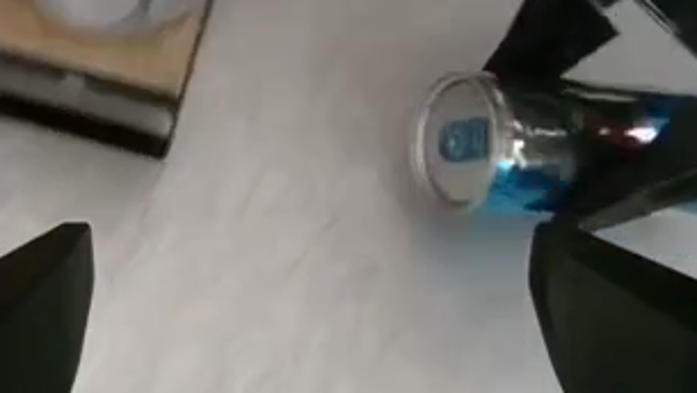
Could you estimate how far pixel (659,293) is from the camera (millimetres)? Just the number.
87

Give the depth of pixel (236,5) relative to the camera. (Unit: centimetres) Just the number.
31.4

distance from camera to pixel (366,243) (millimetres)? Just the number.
292

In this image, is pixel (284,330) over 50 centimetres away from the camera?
No.

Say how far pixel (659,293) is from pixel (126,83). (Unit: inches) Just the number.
7.2

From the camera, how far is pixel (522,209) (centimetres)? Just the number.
26.2

